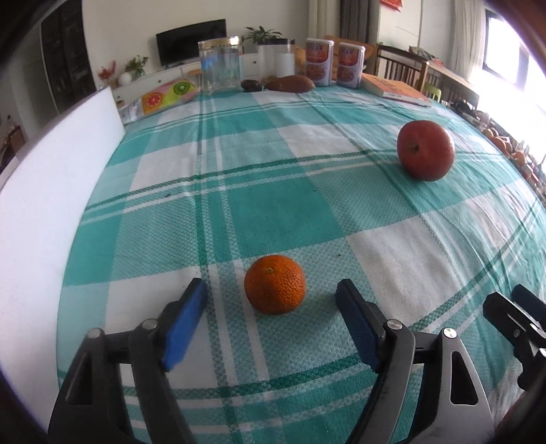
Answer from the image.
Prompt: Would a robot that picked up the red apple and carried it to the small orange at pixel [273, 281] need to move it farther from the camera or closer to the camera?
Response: Closer.

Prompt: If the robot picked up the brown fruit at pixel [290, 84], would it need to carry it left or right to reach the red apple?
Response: Right.

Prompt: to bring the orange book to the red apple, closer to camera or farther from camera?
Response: Closer.

